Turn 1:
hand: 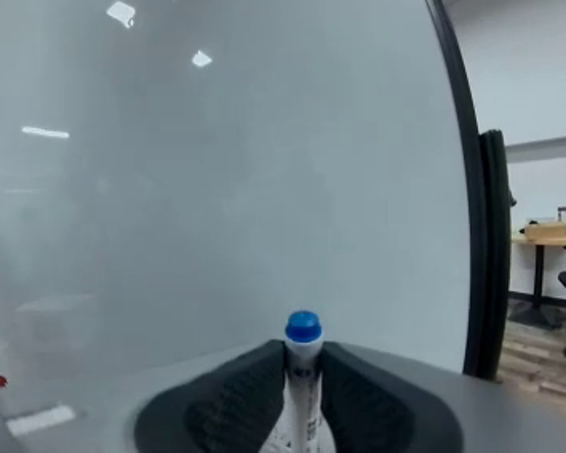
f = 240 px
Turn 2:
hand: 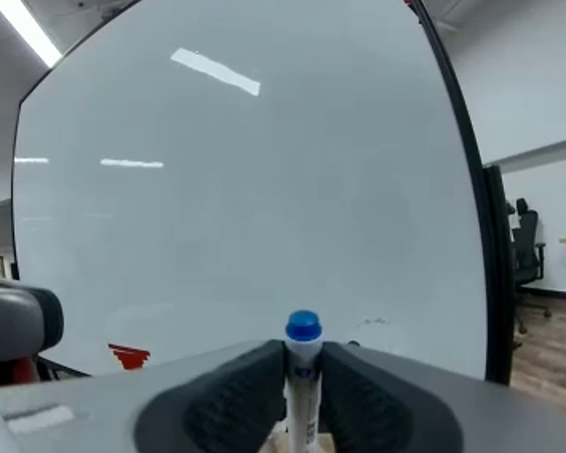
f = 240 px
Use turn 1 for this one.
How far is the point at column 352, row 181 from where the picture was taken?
6.9 inches
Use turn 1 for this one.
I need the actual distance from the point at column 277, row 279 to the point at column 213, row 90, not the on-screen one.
5.9 inches
